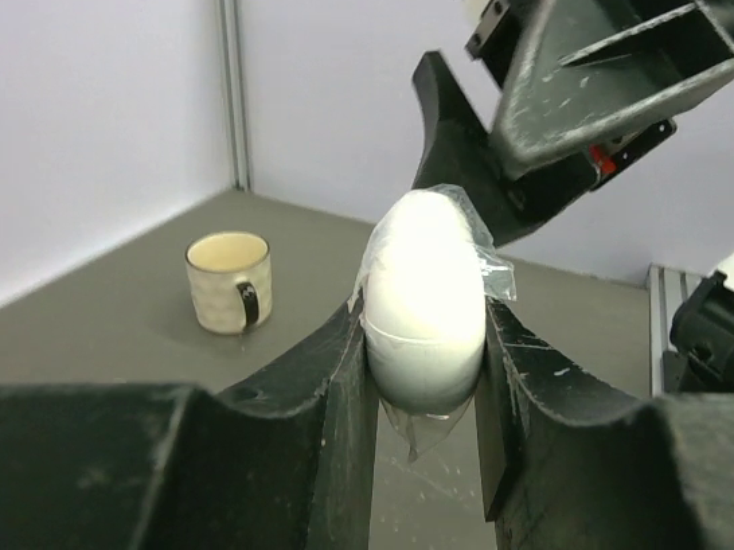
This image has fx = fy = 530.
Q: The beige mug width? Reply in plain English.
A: The beige mug: about 8.6 cm.
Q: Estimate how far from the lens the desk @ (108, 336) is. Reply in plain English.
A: Roughly 56.8 cm.
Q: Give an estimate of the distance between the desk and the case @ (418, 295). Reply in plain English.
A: They're about 59.5 cm apart.
